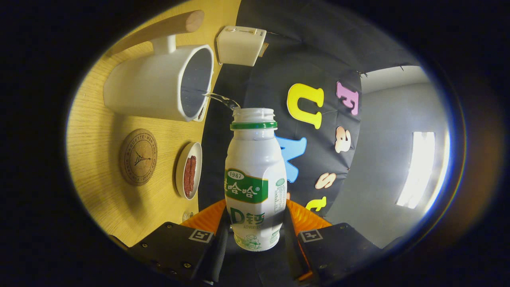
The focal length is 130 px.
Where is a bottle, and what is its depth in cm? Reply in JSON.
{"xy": [255, 176], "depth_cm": 9.1}
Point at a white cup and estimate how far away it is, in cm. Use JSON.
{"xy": [158, 84], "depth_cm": 6.0}
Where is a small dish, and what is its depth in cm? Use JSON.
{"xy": [186, 154], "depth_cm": 31.1}
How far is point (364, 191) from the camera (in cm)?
120.0
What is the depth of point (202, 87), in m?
0.124
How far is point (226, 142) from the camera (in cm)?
78.6
